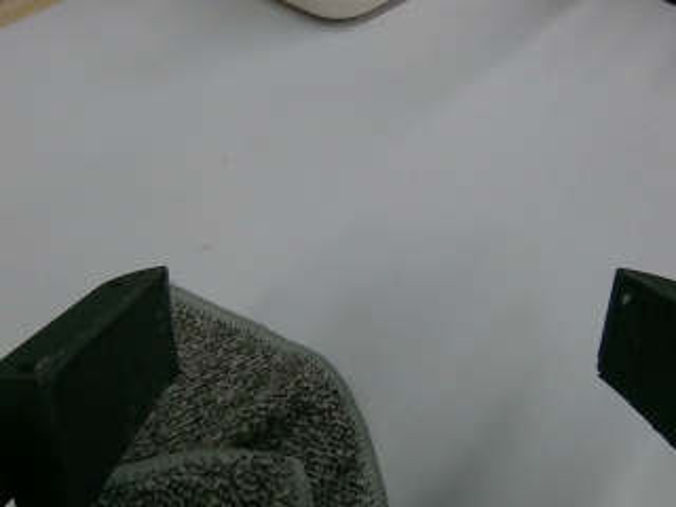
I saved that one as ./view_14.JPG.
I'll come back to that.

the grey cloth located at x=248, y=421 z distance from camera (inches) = 5.7
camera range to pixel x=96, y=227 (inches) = 8.3
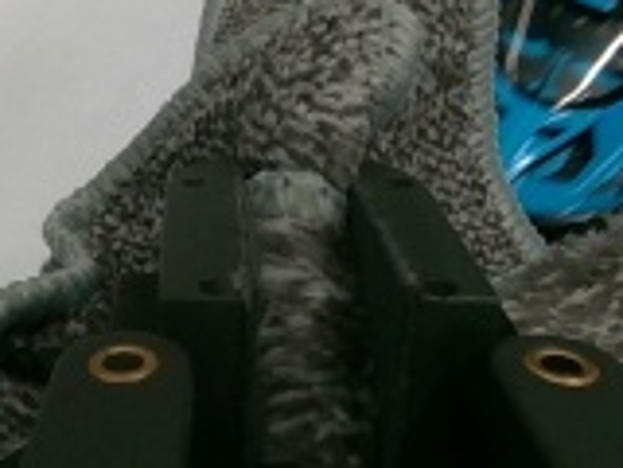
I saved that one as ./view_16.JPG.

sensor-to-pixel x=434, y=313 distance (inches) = 3.1
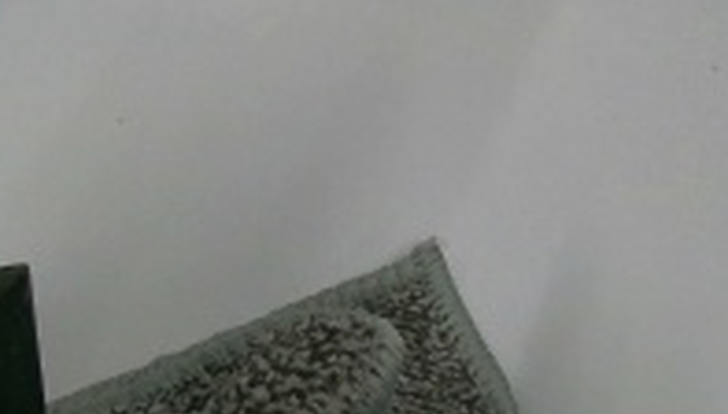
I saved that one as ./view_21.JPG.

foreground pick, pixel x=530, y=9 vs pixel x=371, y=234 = pixel x=371, y=234
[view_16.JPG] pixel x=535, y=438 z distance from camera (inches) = 2.6
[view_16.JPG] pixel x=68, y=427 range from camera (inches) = 2.5
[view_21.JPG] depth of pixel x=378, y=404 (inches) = 3.6
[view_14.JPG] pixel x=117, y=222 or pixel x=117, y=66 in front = pixel x=117, y=222
